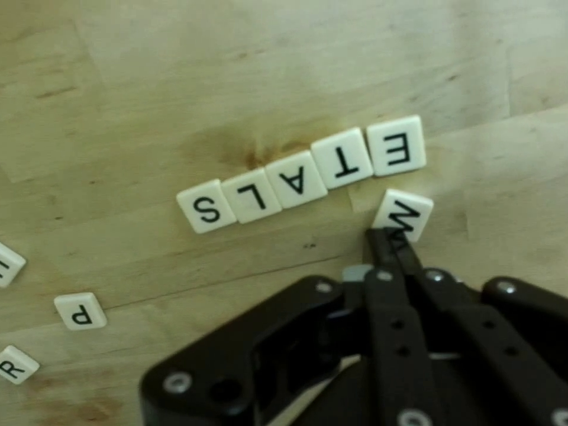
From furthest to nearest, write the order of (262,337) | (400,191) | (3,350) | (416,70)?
(3,350), (400,191), (416,70), (262,337)

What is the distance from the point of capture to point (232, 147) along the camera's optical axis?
163 mm

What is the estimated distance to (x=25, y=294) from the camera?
20.9 centimetres

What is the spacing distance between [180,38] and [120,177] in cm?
6.0

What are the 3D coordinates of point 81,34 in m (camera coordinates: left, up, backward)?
(0.068, 0.060, -0.150)

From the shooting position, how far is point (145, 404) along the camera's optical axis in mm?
81

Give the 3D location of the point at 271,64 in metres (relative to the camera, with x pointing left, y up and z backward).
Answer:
(0.004, 0.050, -0.148)

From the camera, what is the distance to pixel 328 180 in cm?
16.0

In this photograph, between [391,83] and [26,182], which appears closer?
[391,83]

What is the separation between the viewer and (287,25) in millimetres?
141

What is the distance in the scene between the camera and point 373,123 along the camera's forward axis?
0.502 feet

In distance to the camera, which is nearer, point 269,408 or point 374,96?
point 269,408

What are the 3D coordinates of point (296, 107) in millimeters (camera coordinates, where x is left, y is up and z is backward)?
(-4, 37, -154)

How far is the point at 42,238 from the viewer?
193 mm

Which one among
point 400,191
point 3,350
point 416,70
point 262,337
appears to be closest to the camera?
point 262,337

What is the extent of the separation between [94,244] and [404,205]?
0.432 feet

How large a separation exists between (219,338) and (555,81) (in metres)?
0.13

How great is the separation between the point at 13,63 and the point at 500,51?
166 millimetres

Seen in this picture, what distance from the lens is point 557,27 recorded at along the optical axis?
133mm

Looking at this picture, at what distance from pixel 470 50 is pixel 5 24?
0.15 meters

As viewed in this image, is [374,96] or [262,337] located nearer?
[262,337]

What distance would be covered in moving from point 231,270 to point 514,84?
130mm

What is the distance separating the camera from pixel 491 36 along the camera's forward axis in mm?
136
